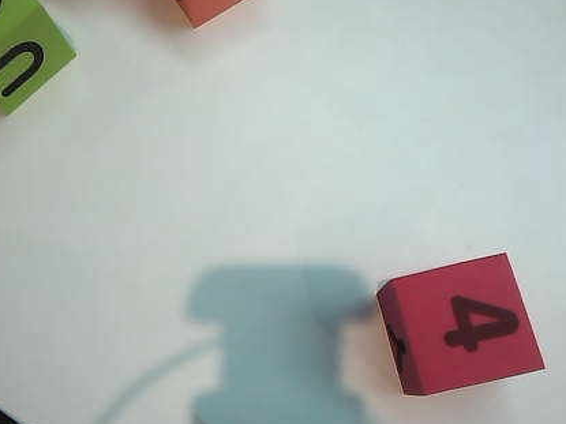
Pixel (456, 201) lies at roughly 32.5cm from the camera.
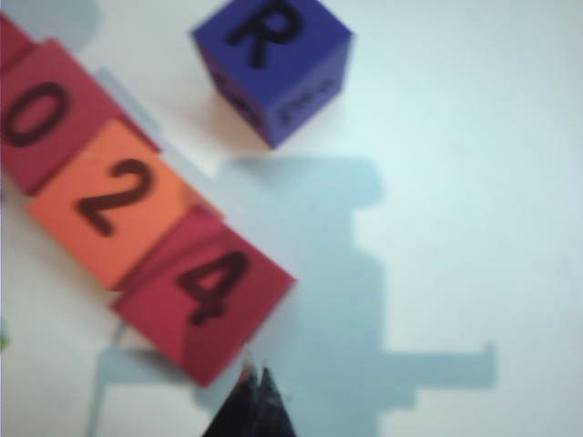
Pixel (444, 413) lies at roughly 19.5cm from the camera.
